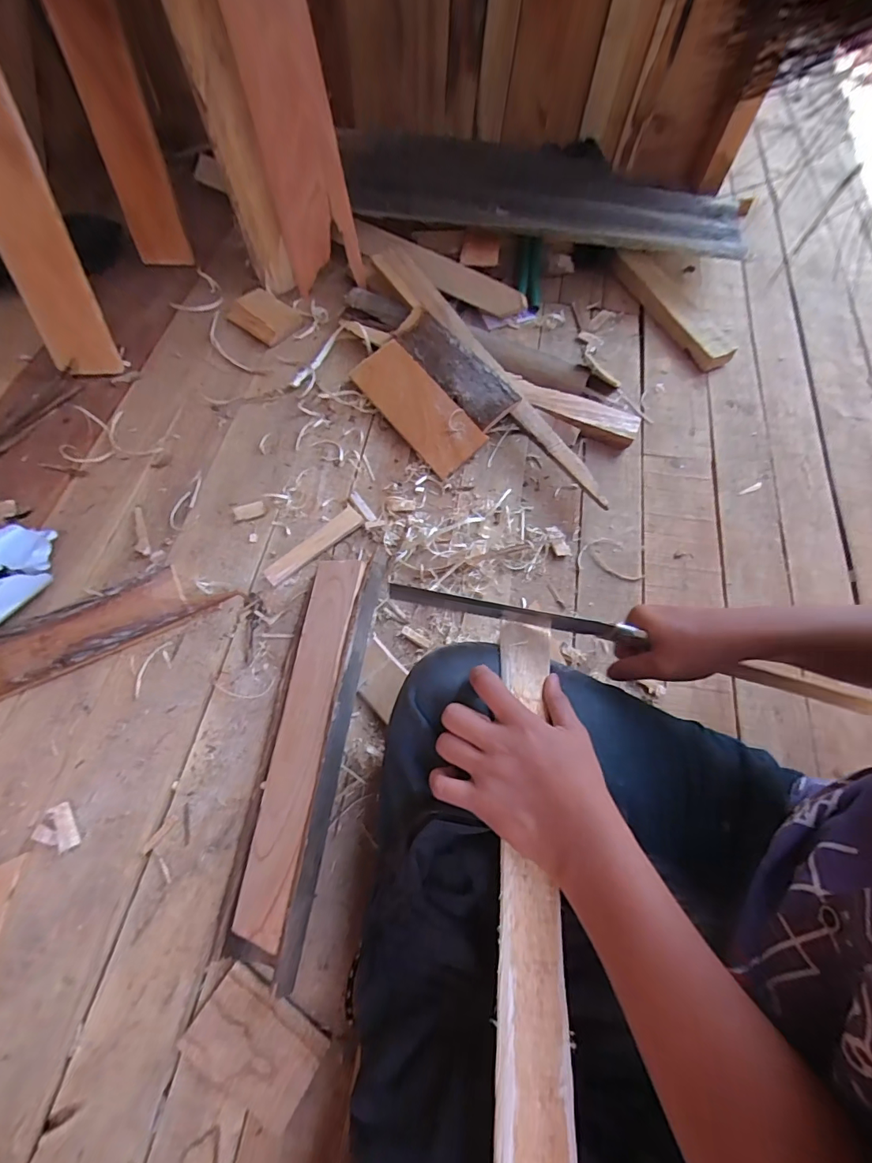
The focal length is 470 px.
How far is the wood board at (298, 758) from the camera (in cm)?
49.7
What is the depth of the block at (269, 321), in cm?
84.2
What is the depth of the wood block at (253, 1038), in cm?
42.5
